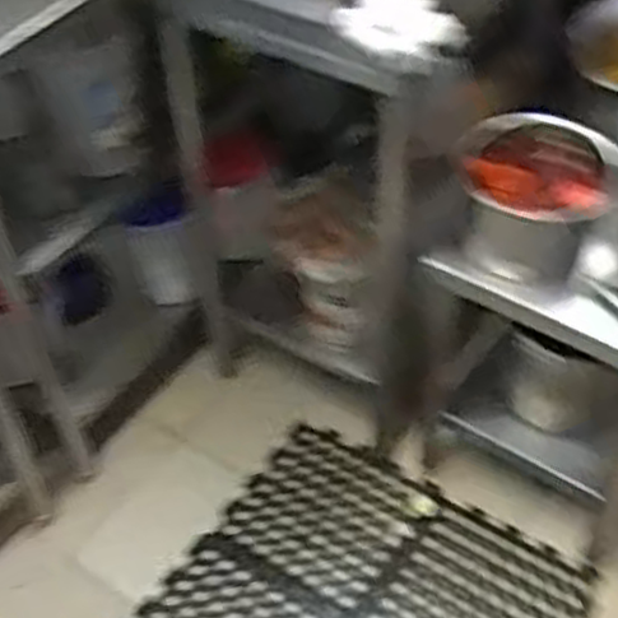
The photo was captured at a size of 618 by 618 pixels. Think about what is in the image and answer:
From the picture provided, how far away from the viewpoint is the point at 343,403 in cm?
172.2

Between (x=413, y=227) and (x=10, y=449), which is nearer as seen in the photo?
(x=413, y=227)

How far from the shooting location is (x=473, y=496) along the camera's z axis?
1.63m

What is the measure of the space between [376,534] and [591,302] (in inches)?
22.09

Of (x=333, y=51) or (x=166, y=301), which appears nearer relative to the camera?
(x=333, y=51)

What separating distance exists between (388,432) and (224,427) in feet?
0.97

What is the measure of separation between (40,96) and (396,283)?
607mm

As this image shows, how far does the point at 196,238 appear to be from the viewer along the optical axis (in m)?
1.72

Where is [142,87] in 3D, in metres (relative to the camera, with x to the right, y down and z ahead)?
(-0.247, -0.328, 1.432)

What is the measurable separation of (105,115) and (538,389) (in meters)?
0.79

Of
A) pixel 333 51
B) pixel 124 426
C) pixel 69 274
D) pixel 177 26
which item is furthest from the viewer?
pixel 124 426

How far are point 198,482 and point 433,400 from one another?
1.438ft

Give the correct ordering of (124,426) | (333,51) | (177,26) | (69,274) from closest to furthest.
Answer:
(333,51) → (177,26) → (69,274) → (124,426)

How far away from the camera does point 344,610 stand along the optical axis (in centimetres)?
151.1

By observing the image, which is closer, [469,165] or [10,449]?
[469,165]

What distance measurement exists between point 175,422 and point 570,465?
2.253 ft

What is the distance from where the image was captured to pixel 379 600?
1518mm

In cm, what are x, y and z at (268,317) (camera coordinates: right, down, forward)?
(-7.5, 1.7, 175.5)

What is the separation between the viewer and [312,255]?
1.47m

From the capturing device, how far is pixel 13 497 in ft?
5.34

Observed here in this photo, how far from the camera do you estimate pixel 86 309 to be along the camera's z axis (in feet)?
5.44

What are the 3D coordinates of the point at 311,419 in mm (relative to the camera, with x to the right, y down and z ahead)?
(4, 201, 1741)

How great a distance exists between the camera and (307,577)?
5.074 feet
